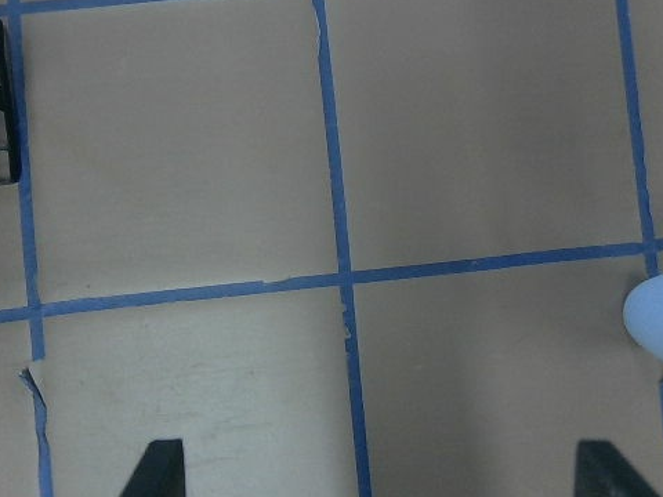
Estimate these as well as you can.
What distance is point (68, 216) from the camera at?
49.6 centimeters
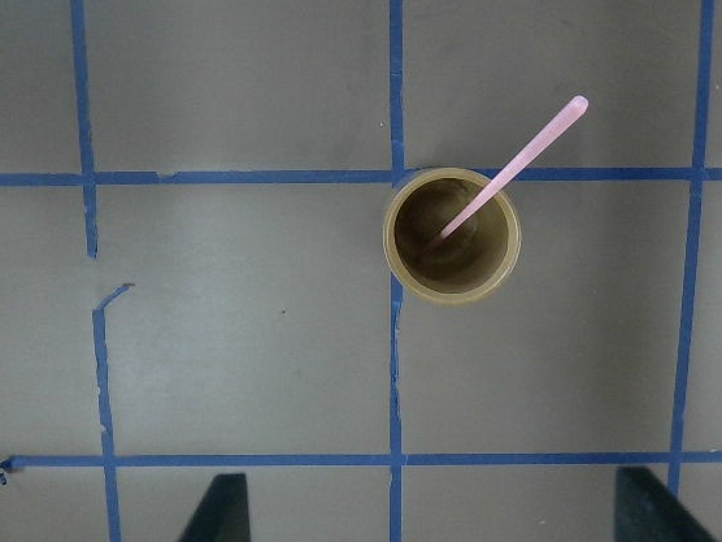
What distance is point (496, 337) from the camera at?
49.5 centimeters
